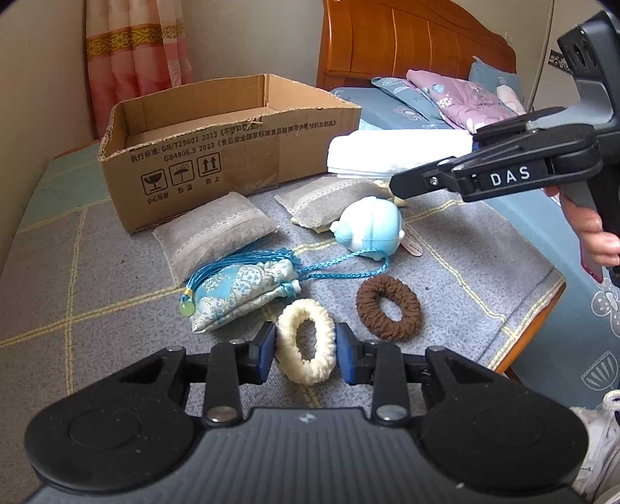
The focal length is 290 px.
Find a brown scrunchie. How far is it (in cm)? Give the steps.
Position in the image: (382, 286)
Edges: (362, 282), (414, 334)
Size in pixels = √((414 - 362)² + (334 - 282)²) = 74 px
Physical size ≈ 4.8 cm
Depth = focal length · physical size / size in pixels = 290 · 4.8 / 74 = 18.8 cm
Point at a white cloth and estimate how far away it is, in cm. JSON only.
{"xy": [367, 152], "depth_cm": 19.5}
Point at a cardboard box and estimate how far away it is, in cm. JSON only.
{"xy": [175, 149], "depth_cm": 20.0}
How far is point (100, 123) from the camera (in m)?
0.615
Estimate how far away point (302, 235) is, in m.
0.242
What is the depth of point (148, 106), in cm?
34.6
